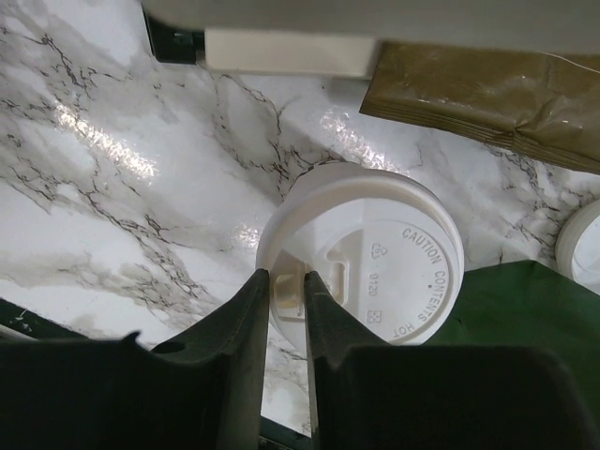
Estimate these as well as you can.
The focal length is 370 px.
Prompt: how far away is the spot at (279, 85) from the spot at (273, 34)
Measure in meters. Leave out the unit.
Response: 0.038

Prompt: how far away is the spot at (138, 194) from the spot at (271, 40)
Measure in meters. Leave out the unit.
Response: 0.125

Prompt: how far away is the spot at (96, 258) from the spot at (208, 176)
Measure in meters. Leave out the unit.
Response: 0.094

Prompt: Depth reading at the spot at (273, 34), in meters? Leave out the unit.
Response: 0.193

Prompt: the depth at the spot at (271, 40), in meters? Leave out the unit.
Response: 0.194

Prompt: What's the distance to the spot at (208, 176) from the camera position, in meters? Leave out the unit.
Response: 0.240

